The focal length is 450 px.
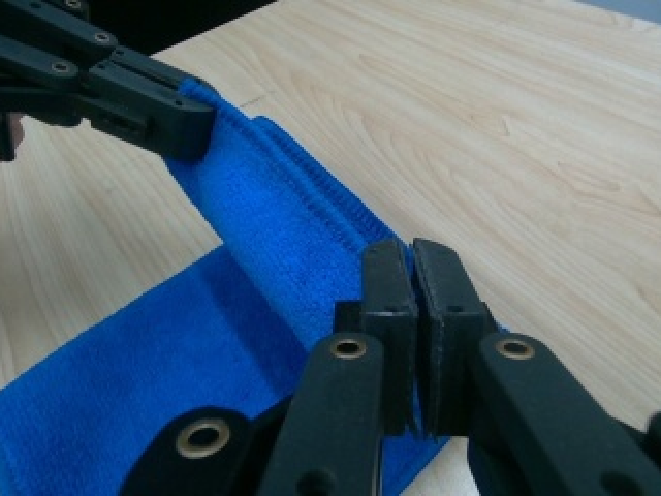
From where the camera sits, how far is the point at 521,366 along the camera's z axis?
2.45 inches

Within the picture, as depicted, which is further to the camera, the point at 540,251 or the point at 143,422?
the point at 540,251

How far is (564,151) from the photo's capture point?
0.259 meters

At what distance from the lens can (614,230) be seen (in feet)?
0.709

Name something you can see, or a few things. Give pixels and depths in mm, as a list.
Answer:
- cloth (271,230): 137 mm

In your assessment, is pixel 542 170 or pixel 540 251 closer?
pixel 540 251

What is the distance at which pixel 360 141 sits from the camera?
11.71 inches

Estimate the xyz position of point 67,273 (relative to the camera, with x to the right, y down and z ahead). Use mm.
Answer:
(-148, 15, 266)

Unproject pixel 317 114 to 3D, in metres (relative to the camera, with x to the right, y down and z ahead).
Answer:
(-0.009, -0.096, 0.326)

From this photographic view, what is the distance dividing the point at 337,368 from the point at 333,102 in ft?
0.973

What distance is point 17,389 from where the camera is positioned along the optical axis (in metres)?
0.193

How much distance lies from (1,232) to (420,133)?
27.5cm

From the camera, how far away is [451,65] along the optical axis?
34.0cm

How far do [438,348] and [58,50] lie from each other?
180 mm

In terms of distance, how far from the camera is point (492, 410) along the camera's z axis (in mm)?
61

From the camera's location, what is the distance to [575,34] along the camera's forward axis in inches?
13.40

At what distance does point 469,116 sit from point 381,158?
70 mm

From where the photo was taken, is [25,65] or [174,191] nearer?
[25,65]
